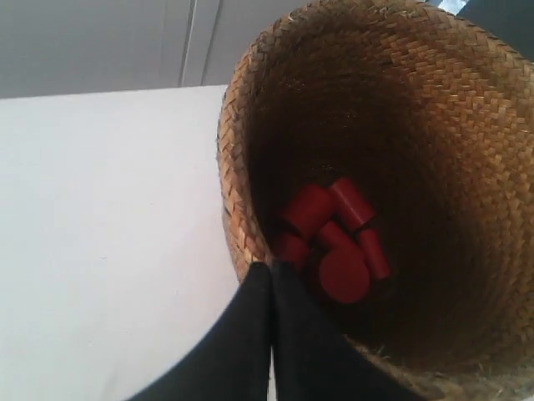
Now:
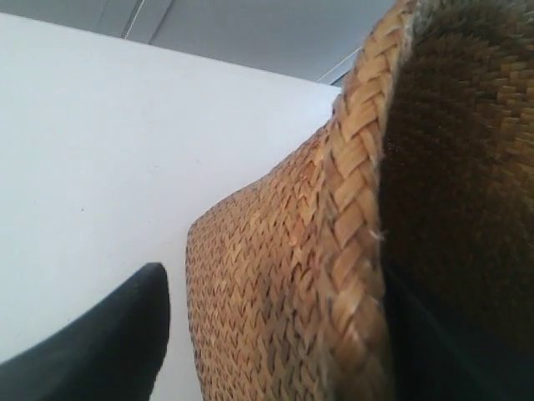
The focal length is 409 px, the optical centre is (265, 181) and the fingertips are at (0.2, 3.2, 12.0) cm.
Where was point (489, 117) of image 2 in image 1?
[397, 76]
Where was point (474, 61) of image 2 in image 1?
[359, 44]
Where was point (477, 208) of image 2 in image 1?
[424, 144]
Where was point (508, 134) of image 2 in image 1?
[417, 84]
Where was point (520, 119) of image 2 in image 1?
[417, 72]
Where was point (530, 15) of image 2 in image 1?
[373, 8]
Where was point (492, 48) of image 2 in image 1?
[365, 33]
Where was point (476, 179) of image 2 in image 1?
[415, 123]
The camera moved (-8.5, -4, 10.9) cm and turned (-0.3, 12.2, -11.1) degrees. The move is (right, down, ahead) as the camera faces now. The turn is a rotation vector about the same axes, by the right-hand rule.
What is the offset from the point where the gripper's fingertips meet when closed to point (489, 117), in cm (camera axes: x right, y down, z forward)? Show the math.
In image 1: (397, 76)
Lens distortion: small
Without the rotation = (397, 76) rotated by (0.3, -12.2, 11.1) degrees = (323, 97)
Disparity in x = 323 - 489 = -166 px
Pixels from centre = 323 - 265 = 58 px
Depth = (focal length * move right - pixels from centre * move ahead) / disparity = (409 * (-8.5) - 58 * 10.9) / (-166) = (-3476.5 - 632.2) / (-166) = -4108.7 / (-166) = 24.8 cm
Right of the camera: about 13.4 cm
Down from the camera: about -3.9 cm
Offset = (right, down, depth) - fingertips = (13.4, -3.9, 24.8) - (0.2, 3.2, 12.0) = (13.2, -7.1, 12.8) cm
Is that point where the fingertips would close? no
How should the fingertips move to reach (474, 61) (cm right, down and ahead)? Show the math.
In image 1: (359, 44)
Lens distortion: small
Without the rotation = (359, 44) rotated by (0.3, -12.2, 11.1) degrees = (295, 58)
Disparity in x = 295 - 474 = -179 px
Pixels from centre = 295 - 265 = 30 px
Depth = (focal length * move right - pixels from centre * move ahead) / disparity = (409 * (-8.5) - 30 * 10.9) / (-179) = (-3476.5 - 327) / (-179) = -3803.5 / (-179) = 21.2 cm
Right of the camera: about 10.6 cm
Down from the camera: about -6.2 cm
Offset = (right, down, depth) - fingertips = (10.6, -6.2, 21.2) - (0.2, 3.2, 12.0) = (10.4, -9.4, 9.2) cm
Is that point where the fingertips would close? no
